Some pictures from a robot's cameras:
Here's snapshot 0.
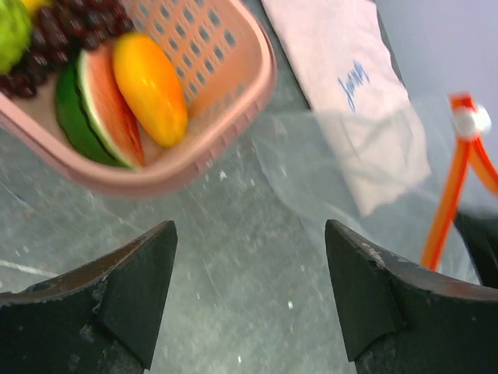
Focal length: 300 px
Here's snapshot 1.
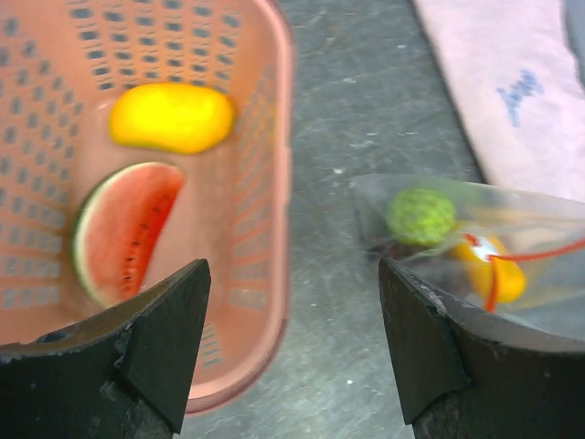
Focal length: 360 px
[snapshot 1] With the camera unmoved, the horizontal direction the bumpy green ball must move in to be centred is left.
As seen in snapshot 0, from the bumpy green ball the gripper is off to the right.
